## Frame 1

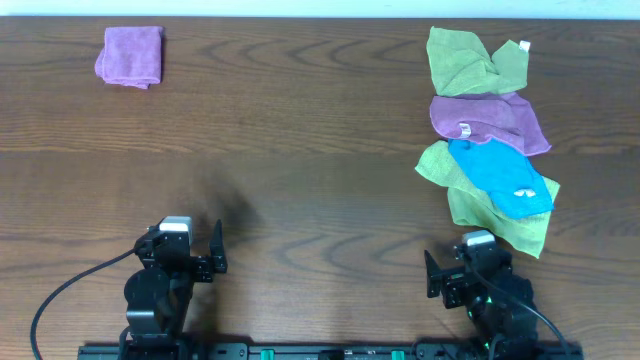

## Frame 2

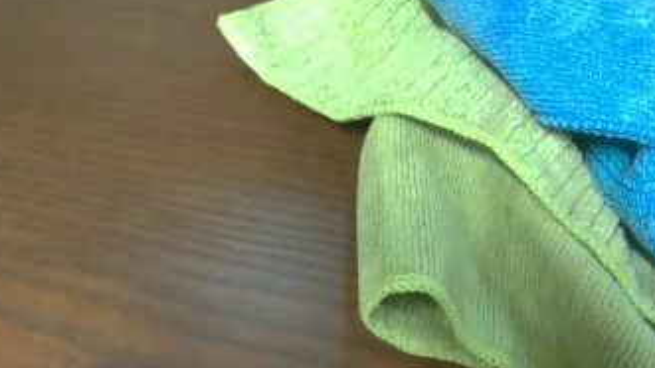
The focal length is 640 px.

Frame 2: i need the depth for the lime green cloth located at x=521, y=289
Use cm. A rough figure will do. 20 cm
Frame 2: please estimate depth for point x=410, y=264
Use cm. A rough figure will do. 18 cm
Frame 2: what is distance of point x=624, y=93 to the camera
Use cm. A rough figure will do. 21 cm
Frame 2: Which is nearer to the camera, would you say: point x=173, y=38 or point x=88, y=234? point x=88, y=234
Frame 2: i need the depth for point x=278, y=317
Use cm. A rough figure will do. 20 cm
